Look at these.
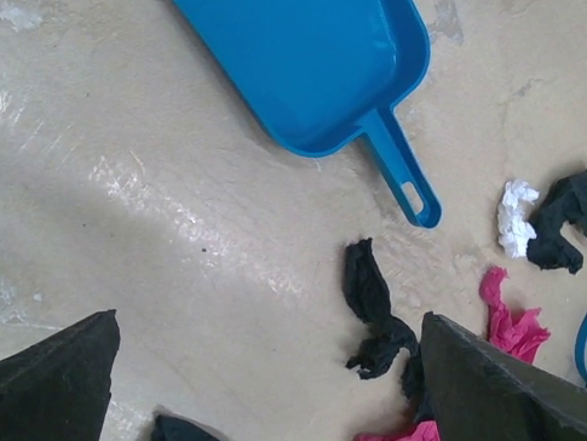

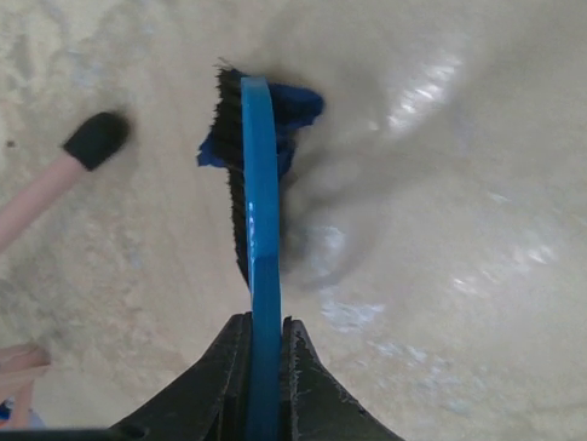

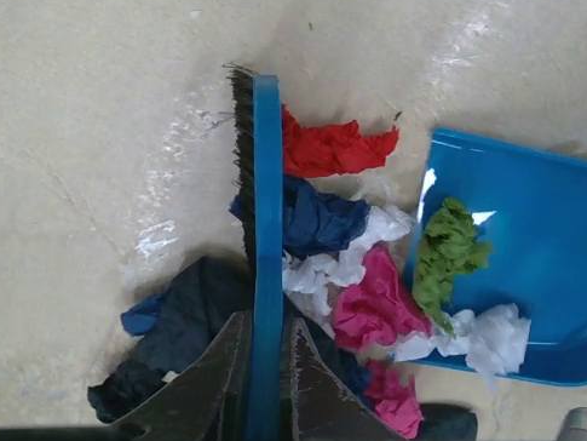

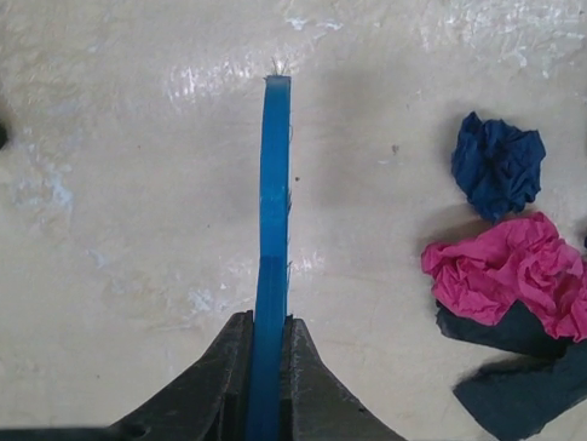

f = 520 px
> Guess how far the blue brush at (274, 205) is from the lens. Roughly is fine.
16 cm
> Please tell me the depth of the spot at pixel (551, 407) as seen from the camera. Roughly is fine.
30 cm
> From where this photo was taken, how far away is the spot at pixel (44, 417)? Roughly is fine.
37 cm
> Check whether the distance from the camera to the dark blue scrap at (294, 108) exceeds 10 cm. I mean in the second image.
yep
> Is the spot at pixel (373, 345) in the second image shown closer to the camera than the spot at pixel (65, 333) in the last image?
yep
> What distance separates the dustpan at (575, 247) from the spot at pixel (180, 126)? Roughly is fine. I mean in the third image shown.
19 cm
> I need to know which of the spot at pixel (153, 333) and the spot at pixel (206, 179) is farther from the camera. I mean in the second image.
the spot at pixel (153, 333)
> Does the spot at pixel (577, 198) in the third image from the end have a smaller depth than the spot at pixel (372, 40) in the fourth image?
yep
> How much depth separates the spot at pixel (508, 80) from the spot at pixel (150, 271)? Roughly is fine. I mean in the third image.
4 cm
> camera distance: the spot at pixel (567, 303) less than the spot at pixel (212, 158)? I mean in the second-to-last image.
nope
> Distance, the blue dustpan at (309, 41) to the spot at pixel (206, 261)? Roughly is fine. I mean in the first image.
13 cm
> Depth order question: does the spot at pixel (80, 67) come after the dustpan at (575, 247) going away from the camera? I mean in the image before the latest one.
nope
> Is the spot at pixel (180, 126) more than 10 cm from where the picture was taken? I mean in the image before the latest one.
yep
